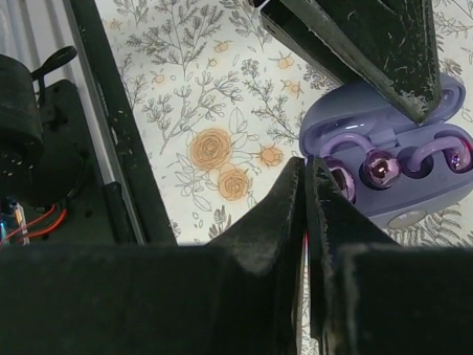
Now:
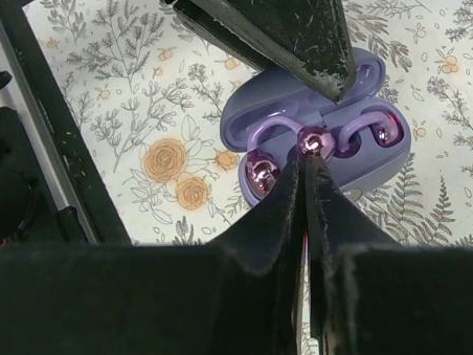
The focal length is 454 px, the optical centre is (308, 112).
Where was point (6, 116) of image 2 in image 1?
[66, 89]
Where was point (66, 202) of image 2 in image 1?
[112, 177]
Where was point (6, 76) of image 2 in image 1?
[72, 52]
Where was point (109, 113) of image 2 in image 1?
[161, 97]
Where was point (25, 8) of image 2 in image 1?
out of view
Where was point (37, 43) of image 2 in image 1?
[101, 22]
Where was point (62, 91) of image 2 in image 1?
[119, 71]
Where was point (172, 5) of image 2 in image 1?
[259, 8]
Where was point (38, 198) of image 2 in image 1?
[87, 170]
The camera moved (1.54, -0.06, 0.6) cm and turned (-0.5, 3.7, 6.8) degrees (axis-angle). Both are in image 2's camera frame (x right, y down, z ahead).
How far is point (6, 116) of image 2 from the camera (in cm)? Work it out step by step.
Same point in image 1: (66, 89)
Lens distortion: small
Without the rotation = (66, 89) rotated by (0.5, -3.7, -6.8) degrees = (26, 116)
Parallax in x = 26 - 6 = 20 px
Pixels from centre = 26 - 308 = -282 px
Depth = (focal length × move right - pixels from centre × move ahead) / parallax = (454 × 1.54 - (-282) × 0.6) / 20 = (699.16 - (-169.2)) / 20 = 868.36 / 20 = 43.4 cm
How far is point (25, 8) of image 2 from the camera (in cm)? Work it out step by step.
Same point in image 1: out of view, so can't triangulate
Depth ≈ 48.9 cm
